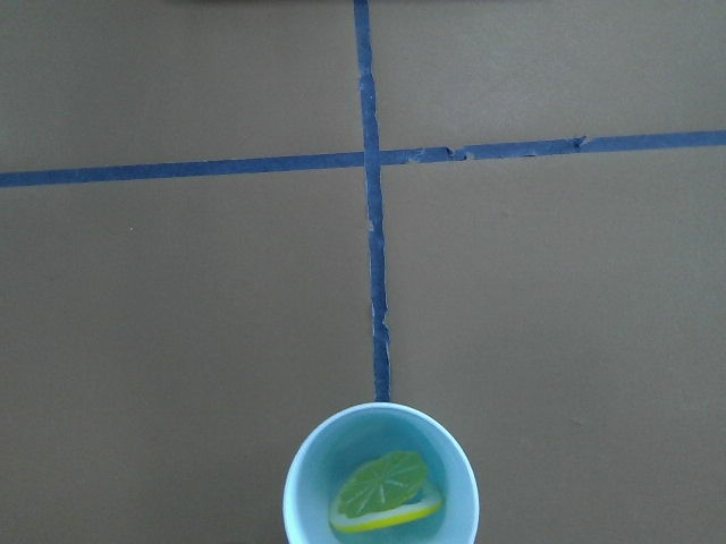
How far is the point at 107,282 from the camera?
1.035 feet

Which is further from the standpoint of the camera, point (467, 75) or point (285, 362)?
point (467, 75)

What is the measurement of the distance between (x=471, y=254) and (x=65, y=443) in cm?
25.7

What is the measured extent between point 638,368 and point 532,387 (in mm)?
60

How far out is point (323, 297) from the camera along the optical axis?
309 mm

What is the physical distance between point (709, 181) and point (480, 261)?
0.15 meters

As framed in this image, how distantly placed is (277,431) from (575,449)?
0.16m

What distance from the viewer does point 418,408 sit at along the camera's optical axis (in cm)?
29.4

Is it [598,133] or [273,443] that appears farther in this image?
[598,133]

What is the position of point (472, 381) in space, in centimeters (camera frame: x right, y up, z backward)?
(6.1, -6.3, -29.6)

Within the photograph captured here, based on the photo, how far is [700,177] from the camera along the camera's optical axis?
0.32m

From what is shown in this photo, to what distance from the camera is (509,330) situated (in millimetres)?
301

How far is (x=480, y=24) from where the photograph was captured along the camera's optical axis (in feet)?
1.13

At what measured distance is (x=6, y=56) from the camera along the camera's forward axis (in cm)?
35.1

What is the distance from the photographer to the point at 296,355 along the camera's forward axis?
30.2 cm

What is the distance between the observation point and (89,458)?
29.4 centimetres

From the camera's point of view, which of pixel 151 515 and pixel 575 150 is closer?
pixel 151 515

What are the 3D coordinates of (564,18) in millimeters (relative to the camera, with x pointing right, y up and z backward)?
(132, 166, -345)

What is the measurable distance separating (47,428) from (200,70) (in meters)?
0.24

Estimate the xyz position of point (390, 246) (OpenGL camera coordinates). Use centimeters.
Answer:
(1.6, 1.4, -31.5)

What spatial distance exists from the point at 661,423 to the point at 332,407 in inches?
7.15
